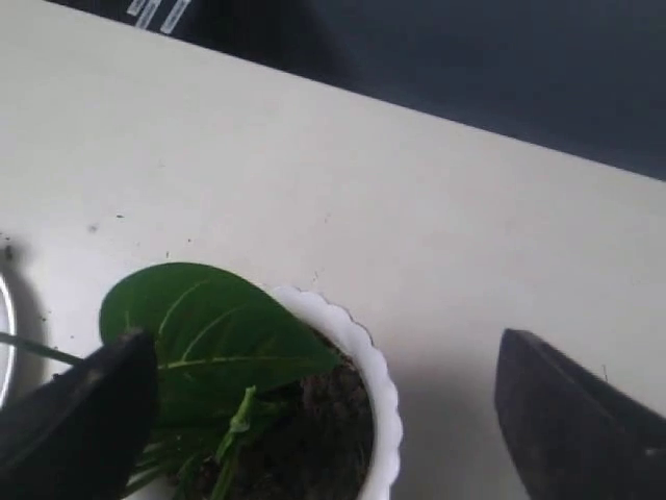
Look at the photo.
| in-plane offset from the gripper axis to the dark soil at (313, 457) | left 7 mm, down 109 mm |
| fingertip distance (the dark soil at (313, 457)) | 137 mm |
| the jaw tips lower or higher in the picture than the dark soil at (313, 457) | higher |
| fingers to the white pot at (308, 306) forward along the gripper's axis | 113 mm |
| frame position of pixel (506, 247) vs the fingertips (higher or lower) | higher |
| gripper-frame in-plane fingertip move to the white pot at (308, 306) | left 9 mm, down 48 mm |
